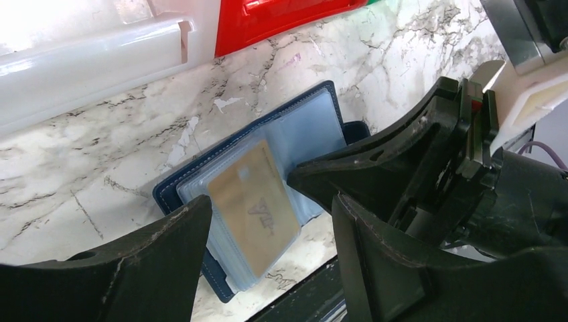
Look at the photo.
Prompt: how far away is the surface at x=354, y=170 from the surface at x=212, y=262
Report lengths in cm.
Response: About 11.1 cm.

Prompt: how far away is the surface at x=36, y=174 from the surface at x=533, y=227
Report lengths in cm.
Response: About 23.7 cm.

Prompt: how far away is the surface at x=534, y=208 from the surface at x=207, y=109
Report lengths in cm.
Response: About 18.1 cm.

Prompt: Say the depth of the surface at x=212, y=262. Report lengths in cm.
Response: About 19.2 cm.

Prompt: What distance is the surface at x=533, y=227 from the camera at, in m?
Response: About 0.135 m.

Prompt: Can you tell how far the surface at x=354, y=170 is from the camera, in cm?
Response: About 17.8 cm.

